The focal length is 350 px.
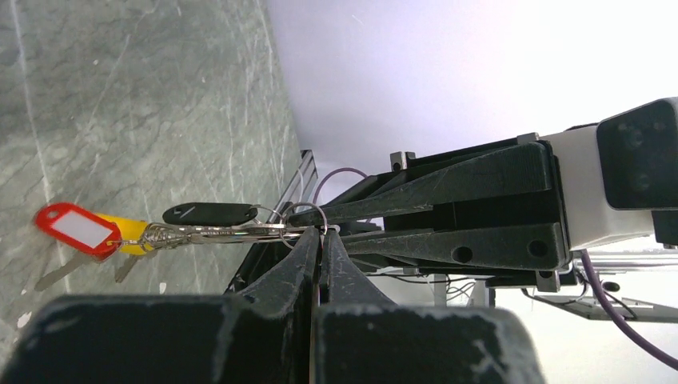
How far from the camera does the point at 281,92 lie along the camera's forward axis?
60.6 centimetres

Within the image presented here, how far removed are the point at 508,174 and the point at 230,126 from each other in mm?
346

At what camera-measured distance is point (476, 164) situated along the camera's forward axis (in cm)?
16.3

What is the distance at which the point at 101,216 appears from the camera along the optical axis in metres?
0.23

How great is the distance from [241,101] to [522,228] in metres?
0.39

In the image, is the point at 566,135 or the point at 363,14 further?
the point at 363,14

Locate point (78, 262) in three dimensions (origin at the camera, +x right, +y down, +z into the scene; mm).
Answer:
(-168, 44, 221)

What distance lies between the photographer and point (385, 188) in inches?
7.53

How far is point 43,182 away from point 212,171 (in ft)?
0.59

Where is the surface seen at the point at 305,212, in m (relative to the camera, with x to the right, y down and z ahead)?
(-0.015, 0.009, 0.164)

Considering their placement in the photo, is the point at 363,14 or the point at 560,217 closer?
the point at 560,217

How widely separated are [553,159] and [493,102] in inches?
20.86

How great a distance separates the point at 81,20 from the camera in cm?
23.4

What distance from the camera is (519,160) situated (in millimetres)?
156

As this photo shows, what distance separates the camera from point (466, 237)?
0.534ft

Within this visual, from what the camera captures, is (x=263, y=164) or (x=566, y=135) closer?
(x=566, y=135)

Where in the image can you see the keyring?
[307,206]

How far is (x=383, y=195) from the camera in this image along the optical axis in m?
0.17
